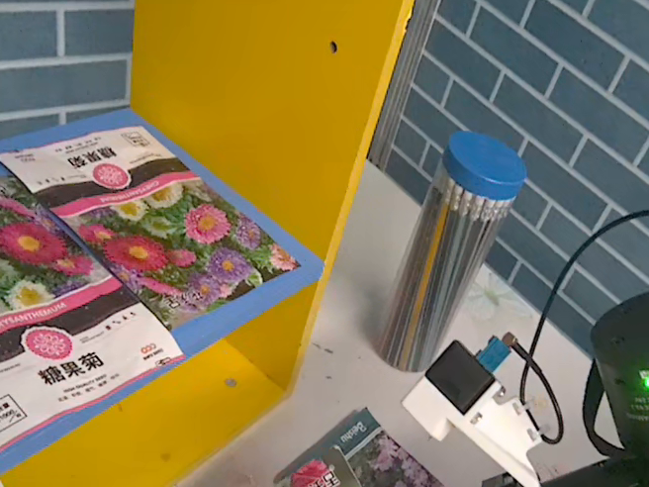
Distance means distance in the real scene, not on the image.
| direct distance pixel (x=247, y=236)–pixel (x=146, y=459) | 16.6 cm |
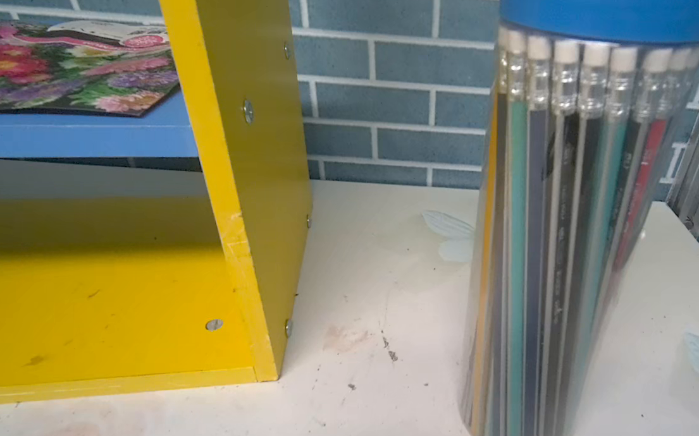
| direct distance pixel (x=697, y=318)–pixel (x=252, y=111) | 33.2 cm |
